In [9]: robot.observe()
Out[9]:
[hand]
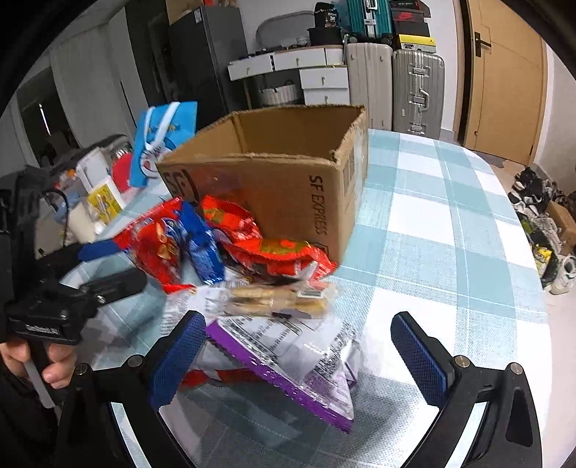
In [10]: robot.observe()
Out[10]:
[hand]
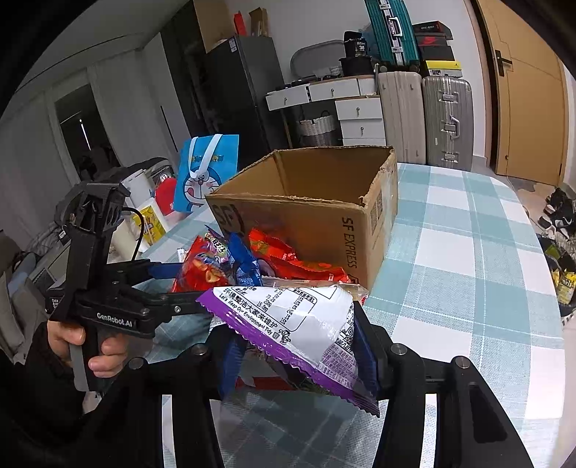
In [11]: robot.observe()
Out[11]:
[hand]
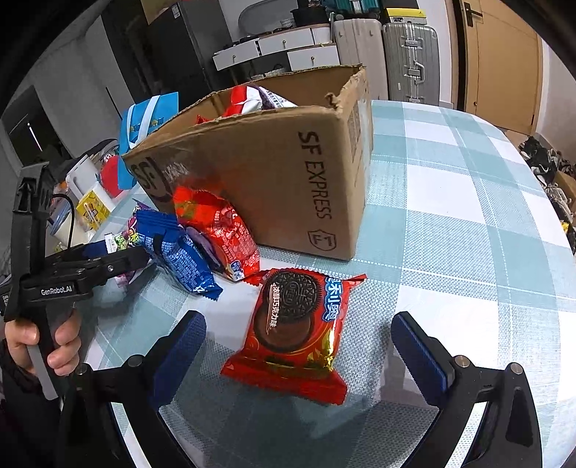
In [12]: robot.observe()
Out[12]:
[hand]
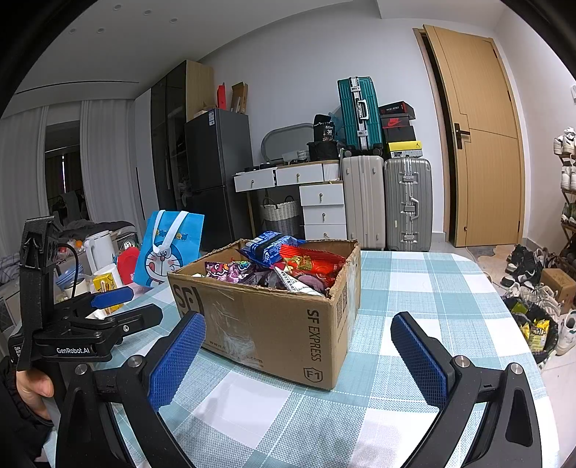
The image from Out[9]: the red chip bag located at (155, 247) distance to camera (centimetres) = 17.5
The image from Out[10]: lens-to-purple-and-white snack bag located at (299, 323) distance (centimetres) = 8.9
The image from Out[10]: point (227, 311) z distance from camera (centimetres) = 8.8
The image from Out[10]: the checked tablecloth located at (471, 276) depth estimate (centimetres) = 20.0
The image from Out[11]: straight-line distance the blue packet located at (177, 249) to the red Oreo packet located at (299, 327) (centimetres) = 10.0
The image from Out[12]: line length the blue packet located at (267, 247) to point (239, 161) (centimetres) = 220.8
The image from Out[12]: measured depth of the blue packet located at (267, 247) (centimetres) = 29.8
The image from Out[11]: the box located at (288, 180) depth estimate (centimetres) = 12.4
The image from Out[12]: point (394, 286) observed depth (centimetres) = 37.9
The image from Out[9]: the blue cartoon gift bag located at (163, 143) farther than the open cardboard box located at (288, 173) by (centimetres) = 39.9
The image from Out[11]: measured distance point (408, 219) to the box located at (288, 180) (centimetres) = 12.1
